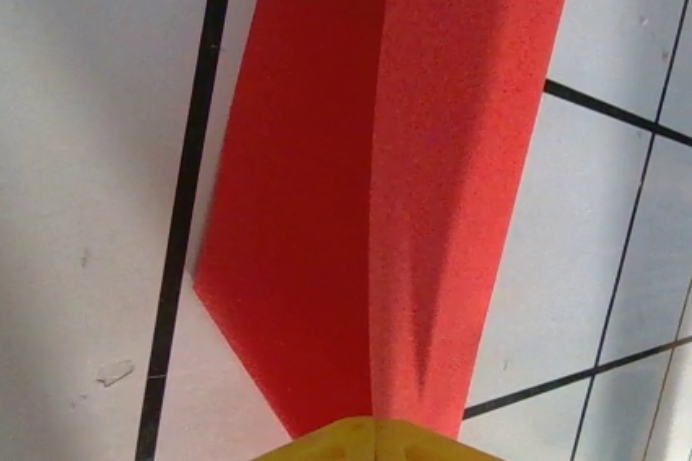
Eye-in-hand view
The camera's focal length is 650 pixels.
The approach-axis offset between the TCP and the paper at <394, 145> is 5.2 cm.
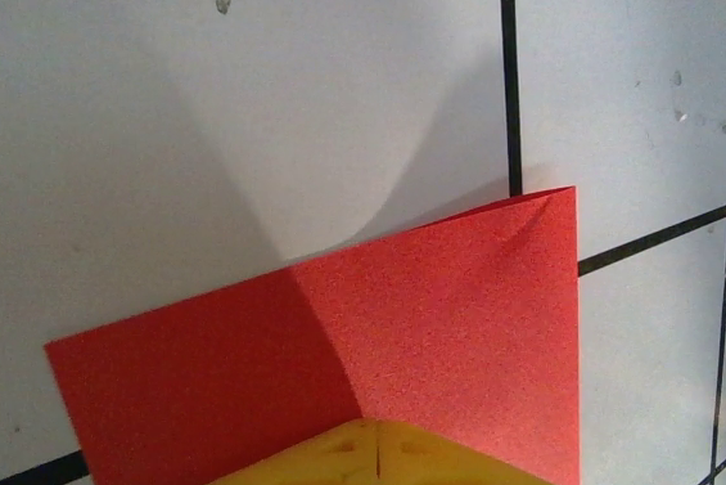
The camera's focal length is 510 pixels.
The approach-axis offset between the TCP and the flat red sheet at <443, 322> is 1.1 cm.
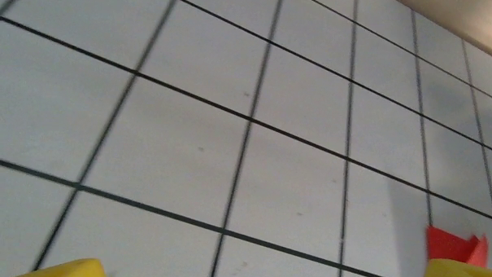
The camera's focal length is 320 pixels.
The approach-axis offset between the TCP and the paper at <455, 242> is 17.4 cm.
